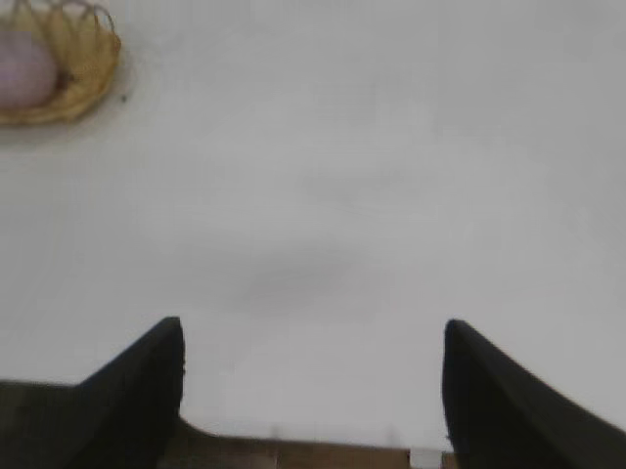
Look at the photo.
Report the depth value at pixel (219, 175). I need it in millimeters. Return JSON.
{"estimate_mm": 385}

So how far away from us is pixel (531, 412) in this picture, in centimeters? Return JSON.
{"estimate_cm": 8.1}

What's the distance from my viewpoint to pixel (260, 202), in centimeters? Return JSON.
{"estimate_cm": 37.3}

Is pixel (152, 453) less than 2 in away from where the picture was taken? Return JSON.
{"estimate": false}

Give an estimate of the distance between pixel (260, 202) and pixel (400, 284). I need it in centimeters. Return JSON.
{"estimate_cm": 11.9}

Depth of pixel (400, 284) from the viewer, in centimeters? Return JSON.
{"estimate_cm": 34.1}

